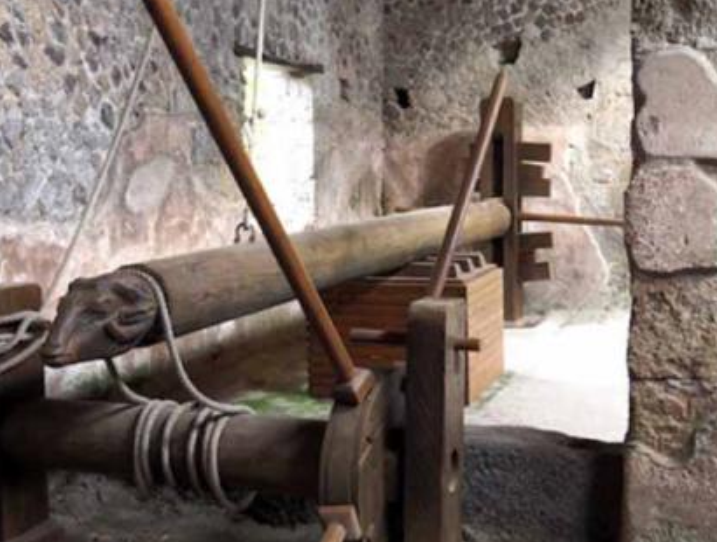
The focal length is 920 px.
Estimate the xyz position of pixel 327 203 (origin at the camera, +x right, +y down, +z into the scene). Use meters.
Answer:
(-0.15, -0.34, 4.67)

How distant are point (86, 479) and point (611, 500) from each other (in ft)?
4.62

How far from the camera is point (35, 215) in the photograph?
8.50ft

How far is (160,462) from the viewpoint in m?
1.92

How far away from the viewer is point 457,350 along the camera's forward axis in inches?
73.0

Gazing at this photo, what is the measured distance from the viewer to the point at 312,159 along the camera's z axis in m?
4.51

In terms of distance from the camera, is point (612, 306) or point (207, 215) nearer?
point (207, 215)

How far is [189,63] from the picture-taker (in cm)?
132

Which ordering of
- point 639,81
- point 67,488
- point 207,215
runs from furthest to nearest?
point 207,215, point 67,488, point 639,81

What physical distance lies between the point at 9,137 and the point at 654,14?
1.67m

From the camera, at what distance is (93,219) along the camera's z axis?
284 centimetres

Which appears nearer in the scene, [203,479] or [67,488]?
[203,479]

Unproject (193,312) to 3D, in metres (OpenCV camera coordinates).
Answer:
(-0.35, 0.09, 1.95)

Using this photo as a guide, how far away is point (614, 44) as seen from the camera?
4714 millimetres

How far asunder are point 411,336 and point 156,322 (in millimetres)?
498

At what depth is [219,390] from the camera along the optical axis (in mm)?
3247

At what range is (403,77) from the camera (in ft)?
17.2

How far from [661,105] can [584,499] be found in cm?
91

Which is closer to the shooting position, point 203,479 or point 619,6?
point 203,479

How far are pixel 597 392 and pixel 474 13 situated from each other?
8.98ft

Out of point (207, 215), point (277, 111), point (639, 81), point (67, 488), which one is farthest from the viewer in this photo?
point (277, 111)

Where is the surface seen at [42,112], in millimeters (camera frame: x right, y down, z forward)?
(-880, -444, 2612)

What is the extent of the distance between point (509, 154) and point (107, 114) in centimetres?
211
